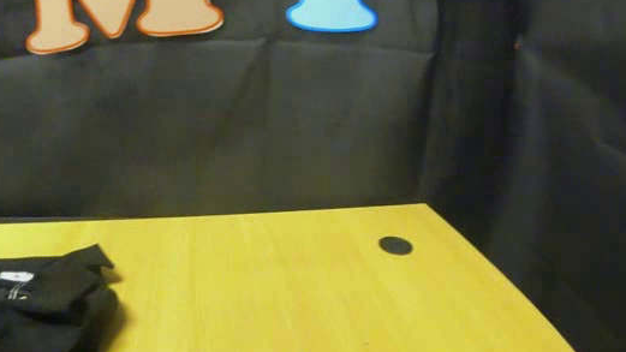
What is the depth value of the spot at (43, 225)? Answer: 22.9 in
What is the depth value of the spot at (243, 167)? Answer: 28.6 in
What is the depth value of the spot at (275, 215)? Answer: 26.8 in
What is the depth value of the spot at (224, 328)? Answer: 14.5 in
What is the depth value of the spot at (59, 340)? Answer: 10.9 in
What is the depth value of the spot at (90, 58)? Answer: 23.4 in
